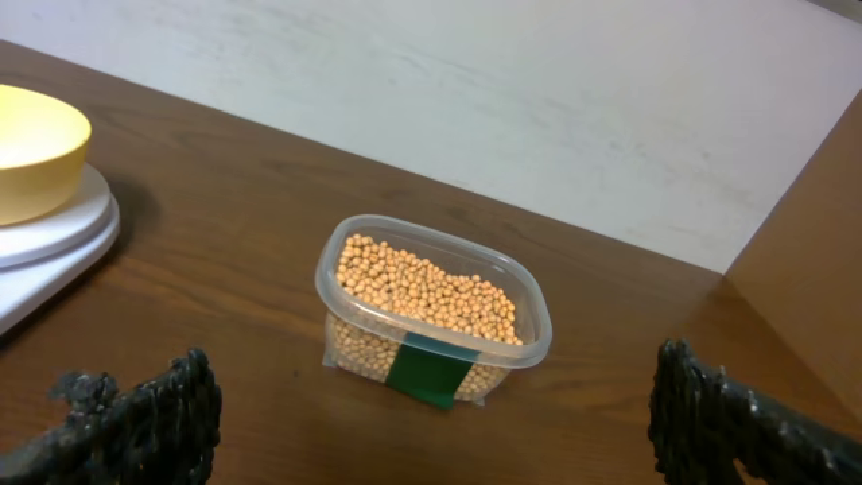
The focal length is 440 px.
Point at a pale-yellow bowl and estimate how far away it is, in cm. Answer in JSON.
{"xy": [43, 125], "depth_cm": 29.7}
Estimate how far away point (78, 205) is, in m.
0.286
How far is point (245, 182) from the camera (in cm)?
46.0
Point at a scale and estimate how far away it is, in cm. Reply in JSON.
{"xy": [51, 244], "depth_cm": 26.0}
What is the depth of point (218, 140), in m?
0.522
